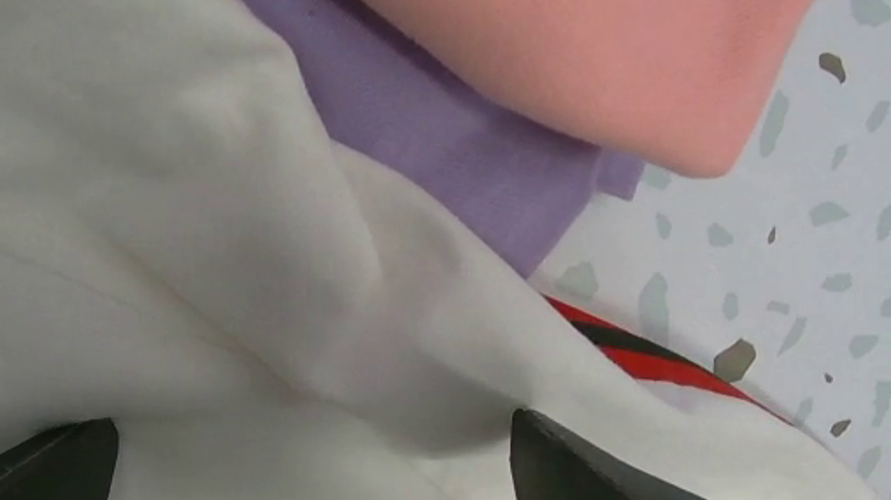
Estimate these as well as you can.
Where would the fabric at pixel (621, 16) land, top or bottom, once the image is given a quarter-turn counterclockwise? top
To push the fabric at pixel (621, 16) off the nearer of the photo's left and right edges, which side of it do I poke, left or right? left
